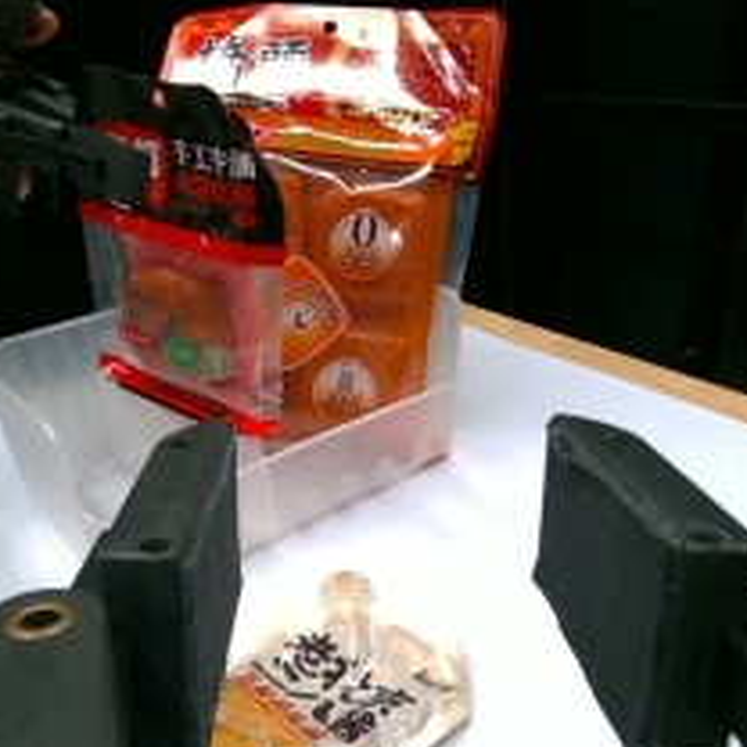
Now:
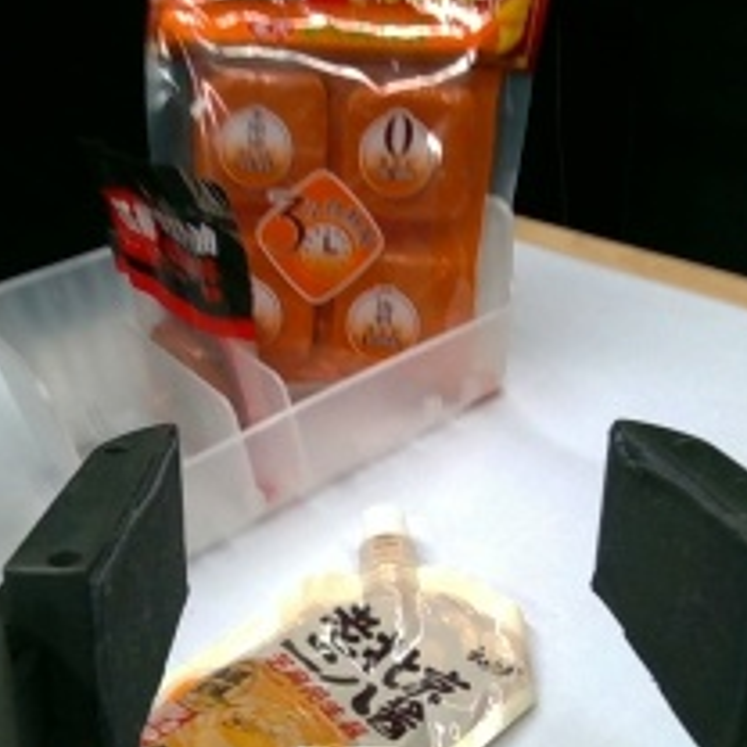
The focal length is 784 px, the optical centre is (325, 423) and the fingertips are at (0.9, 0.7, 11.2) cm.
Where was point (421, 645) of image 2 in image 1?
[374, 668]
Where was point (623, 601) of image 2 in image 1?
[557, 591]
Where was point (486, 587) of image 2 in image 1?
[428, 622]
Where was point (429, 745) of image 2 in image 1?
out of view
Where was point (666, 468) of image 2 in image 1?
[591, 461]
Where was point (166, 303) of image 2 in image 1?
[158, 362]
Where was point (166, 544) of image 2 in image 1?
[228, 536]
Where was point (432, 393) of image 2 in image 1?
[386, 454]
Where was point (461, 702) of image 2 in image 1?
[407, 713]
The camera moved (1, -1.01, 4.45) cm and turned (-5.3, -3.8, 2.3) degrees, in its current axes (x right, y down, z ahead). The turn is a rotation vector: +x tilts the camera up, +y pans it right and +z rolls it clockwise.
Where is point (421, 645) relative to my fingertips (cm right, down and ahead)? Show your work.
In image 1: (374, 668)
Lens distortion: small
Corrected for the turn = (374, 668) rotated by (5.3, 3.8, -2.3) degrees = (433, 589)
Shift in y = 589 − 645 = -56 px
Pixels from centre = 589 − 423 = 166 px
Depth = (focal length × move down − pixels from centre × move ahead) ÷ shift = (784 × (-1.01) − 166 × 4.45) ÷ (-56) = (-791.84 − 738.7) ÷ (-56) = -1530.54 ÷ (-56) = 27.3 cm
Right of the camera = (x − centre x) × depth ÷ focal length = (421 − 325) × 27.3 ÷ 784 = 3.3 cm
Down from the camera = (y − centre y) × depth ÷ focal length = (645 − 423) × 27.3 ÷ 784 = 7.7 cm
Offset = (right, down, depth) − fingertips = (3.3, 7.7, 27.3) − (0.9, 0.7, 11.2) = (2.4, 7.0, 16.1) cm
Between the fingers? no
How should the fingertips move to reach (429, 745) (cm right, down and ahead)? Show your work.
In image 1: out of view, so can't triangulate
Estimated depth ≈ 22.8 cm
Right of the camera = (x − centre x) × depth ÷ focal length = (429 − 325) × 22.8 ÷ 784 = 3.0 cm
Down from the camera = (y − centre y) × depth ÷ focal length = (745 − 423) × 22.8 ÷ 784 = 9.4 cm
Offset = (right, down, depth) − fingertips = (3.0, 9.4, 22.8) − (0.9, 0.7, 11.2) = (2.1, 8.7, 11.6) cm
Between the fingers? no
